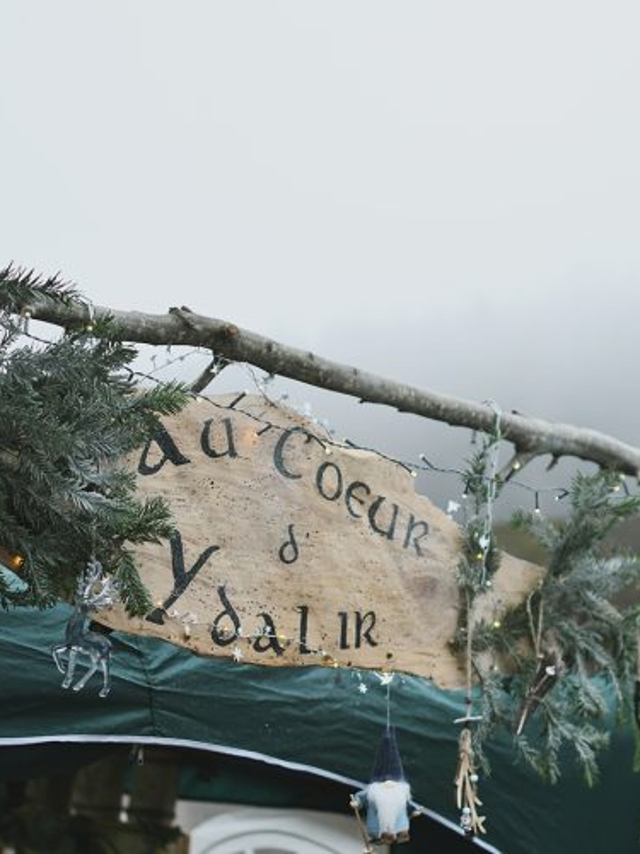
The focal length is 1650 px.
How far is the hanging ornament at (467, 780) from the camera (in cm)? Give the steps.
Opposite edges: (462, 727), (479, 835)
Actual span ≈ 28.4 cm
Span in the image = √((479 − 462)² + (835 − 727)²) = 109 px
Distance from the camera = focal length × actual span / span in the image = 1650 × 28.4 / 109 = 429.9 cm
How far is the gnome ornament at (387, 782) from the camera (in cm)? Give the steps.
Opposite edges: (381, 738), (409, 839)
Actual span ≈ 25.4 cm
Span in the image = √((409 − 381)² + (839 − 738)²) = 105 px
Distance from the camera = focal length × actual span / span in the image = 1650 × 25.4 / 105 = 399.1 cm
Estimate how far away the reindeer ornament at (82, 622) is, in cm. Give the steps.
Opposite edges: (89, 563), (80, 692)
Actual span ≈ 26.5 cm
Span in the image = √((89 − 80)² + (692 − 563)²) = 129 px
Distance from the camera = focal length × actual span / span in the image = 1650 × 26.5 / 129 = 339.0 cm
